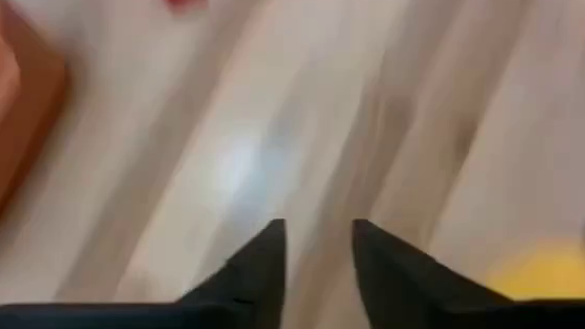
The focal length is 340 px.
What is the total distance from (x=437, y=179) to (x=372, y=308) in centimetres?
16.1

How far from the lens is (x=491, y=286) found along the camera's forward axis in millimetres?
216

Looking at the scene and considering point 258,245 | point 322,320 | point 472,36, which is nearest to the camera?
point 258,245

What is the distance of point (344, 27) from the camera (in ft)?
0.783

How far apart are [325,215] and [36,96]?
198mm

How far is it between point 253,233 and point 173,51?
13.7cm

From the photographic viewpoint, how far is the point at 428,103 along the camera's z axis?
232 mm

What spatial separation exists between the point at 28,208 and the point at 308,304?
199 mm

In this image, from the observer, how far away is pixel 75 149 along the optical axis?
0.230 m

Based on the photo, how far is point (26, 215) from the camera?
225 millimetres

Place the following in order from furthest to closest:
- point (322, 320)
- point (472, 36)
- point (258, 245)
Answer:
point (472, 36), point (322, 320), point (258, 245)

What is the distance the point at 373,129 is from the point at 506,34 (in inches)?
4.47

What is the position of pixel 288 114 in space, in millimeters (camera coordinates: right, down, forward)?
(-3, -34, 232)

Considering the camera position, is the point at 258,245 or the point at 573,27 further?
the point at 573,27

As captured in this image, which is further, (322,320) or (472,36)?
(472,36)

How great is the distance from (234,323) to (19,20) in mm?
225

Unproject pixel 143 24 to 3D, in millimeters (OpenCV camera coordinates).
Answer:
(-105, -98, 240)

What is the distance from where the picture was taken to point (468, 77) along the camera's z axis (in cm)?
23.4

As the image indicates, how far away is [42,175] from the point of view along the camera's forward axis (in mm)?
228

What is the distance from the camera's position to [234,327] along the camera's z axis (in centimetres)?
4.4

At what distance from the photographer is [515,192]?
22.5 cm

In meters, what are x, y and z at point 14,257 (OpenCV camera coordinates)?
(-0.188, 0.063, 0.222)
